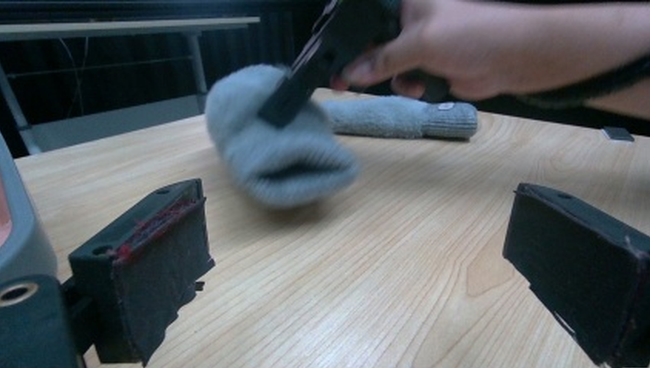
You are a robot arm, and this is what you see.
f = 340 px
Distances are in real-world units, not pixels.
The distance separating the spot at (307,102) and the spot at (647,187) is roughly 28.7 cm.
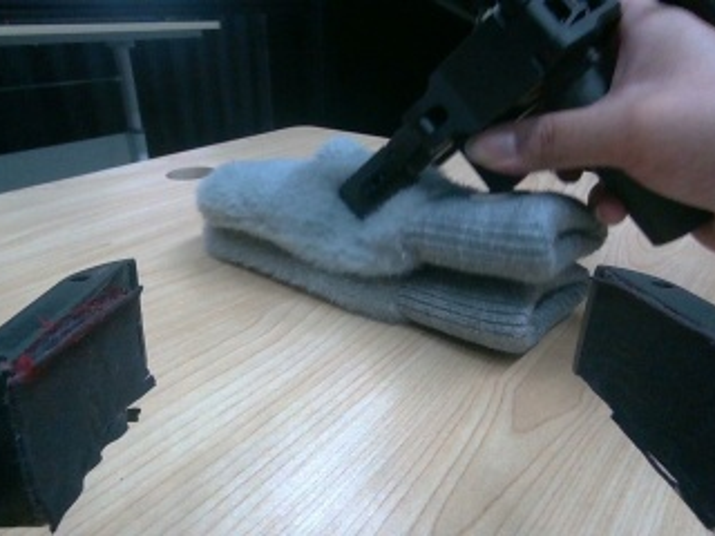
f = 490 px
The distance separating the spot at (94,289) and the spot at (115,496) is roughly 10.7 cm.
